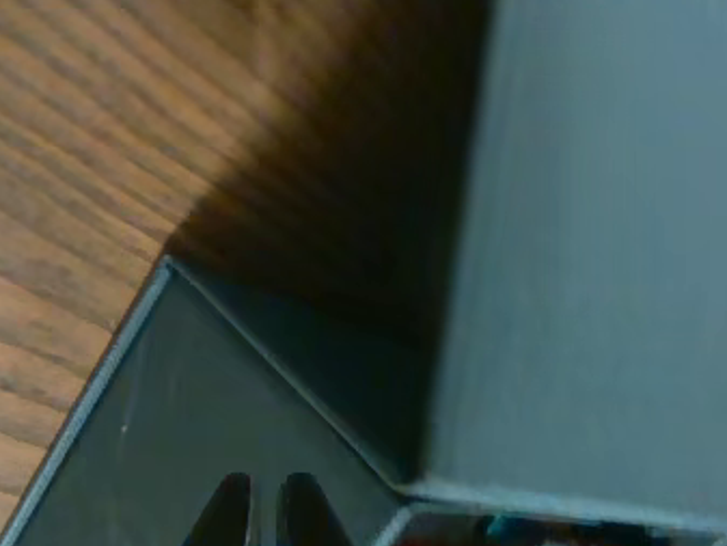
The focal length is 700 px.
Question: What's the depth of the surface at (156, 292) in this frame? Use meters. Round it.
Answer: 0.15

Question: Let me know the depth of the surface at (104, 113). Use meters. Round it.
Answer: 0.13

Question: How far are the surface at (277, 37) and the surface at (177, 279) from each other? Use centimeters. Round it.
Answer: 6

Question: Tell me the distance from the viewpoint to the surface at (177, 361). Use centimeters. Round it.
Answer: 14

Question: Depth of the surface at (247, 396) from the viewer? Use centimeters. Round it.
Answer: 13

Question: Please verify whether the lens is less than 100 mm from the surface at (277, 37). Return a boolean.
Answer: false

